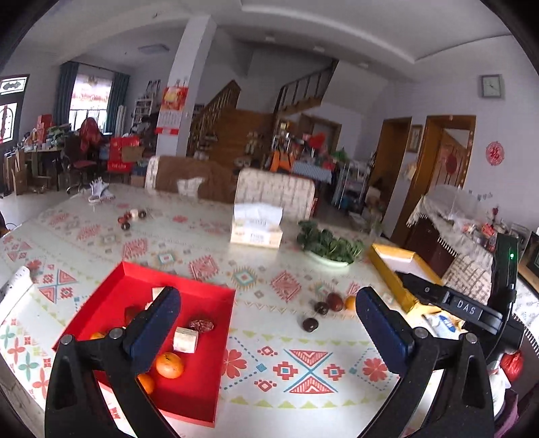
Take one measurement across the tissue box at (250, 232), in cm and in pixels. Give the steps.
Real size: about 13.7 cm
Edges: (231, 230), (281, 237)
Size in the image = sqrt((281 - 231)^2 + (237 - 230)^2) = 50 px
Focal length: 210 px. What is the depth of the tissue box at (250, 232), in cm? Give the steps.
Depth = focal length * real size / size in the image = 210 * 13.7 / 50 = 57.5 cm
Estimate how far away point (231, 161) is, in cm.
348.6
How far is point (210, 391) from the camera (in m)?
0.193
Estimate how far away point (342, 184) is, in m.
3.942
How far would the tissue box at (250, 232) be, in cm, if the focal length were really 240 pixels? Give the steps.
Depth = focal length * real size / size in the image = 240 * 13.7 / 50 = 65.8 cm
